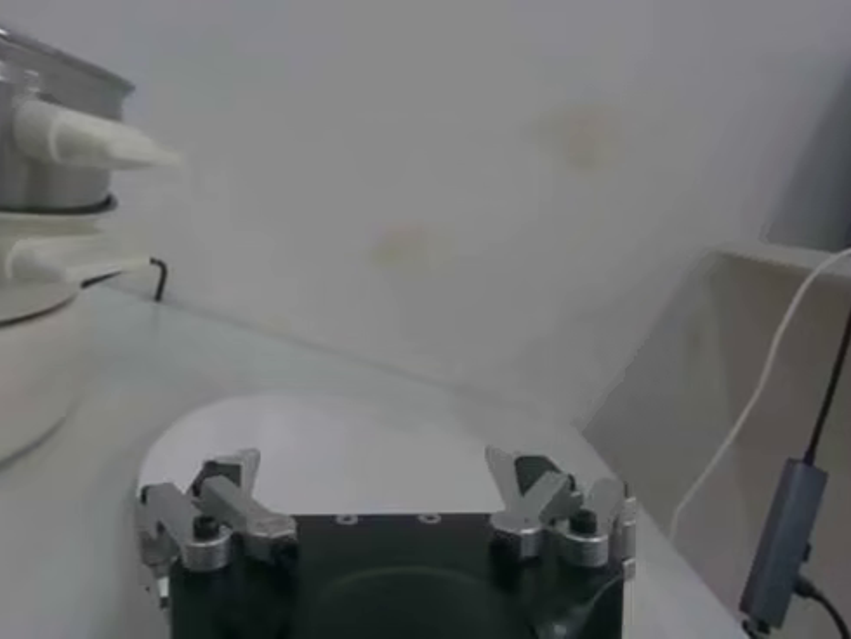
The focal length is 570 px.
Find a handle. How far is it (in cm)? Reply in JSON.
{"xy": [63, 136], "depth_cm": 24.6}
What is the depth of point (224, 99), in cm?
64.5
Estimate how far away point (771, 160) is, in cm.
64.1
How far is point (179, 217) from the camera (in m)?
0.679
